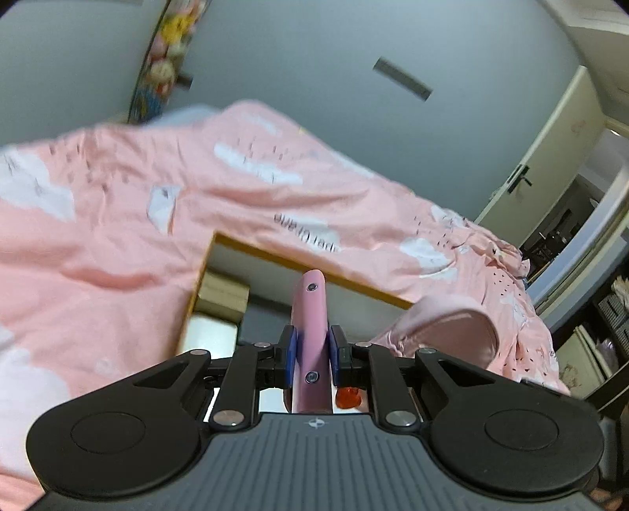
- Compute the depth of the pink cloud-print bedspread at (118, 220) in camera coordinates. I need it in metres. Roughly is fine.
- approximately 0.33 metres
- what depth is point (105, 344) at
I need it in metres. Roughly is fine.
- approximately 0.20 metres
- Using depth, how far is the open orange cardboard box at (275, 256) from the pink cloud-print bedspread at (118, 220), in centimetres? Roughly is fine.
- approximately 23 centimetres
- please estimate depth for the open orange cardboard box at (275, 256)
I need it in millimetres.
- approximately 327 millimetres
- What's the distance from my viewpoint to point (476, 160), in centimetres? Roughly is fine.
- approximately 189 centimetres
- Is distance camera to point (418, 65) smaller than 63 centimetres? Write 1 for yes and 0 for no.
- 0
